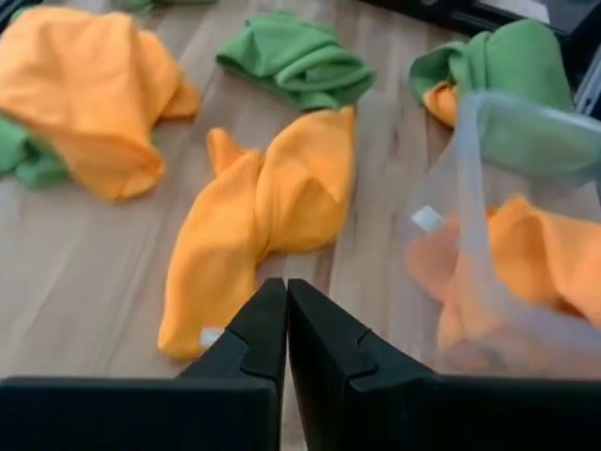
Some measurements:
What's the camera depth reading for the orange cloth near (80, 77)? Roughly is fine. -> Approx. 387 millimeters.
Can you tell how far the orange towel near (570, 262) is from the camera? Roughly is fine. -> Approx. 284 millimeters.
Camera-wise, the green cloth near (287, 54) or the white label near (426, 218), which is closer? -> The white label.
Next: overall length of the green cloth near (287, 54). Roughly is fine. -> Approx. 158 millimeters.
